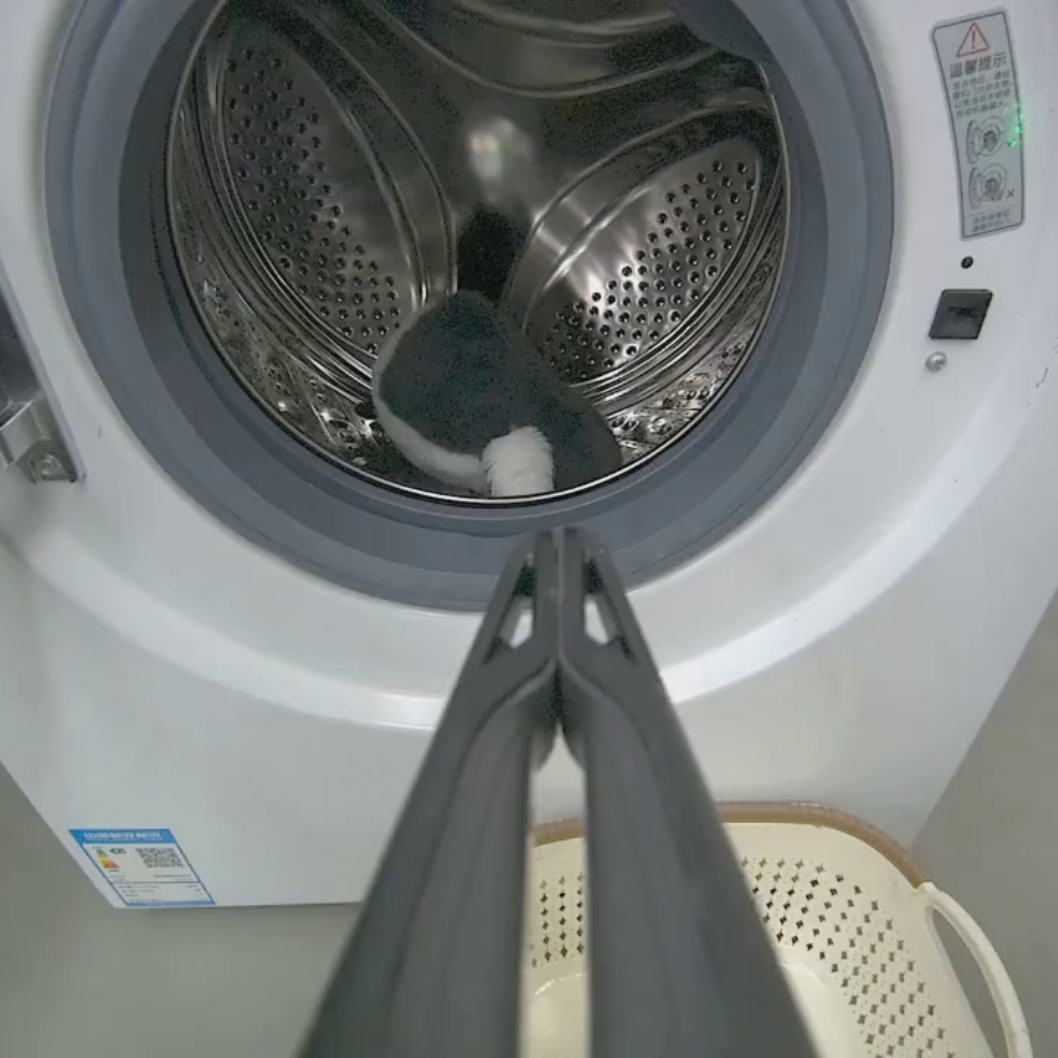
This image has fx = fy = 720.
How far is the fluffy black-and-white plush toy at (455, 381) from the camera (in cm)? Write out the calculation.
Actual span ≈ 13.0 cm
Opposite edges: (377, 417), (532, 347)
Span in pixels = √((532 - 377)² + (417 - 347)²) = 170 px
Distance from the camera = focal length · actual span / span in pixels = 720 · 13.0 / 170 = 55.1 cm
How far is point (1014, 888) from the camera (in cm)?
57.4
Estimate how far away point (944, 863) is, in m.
0.59
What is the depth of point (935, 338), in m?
0.31
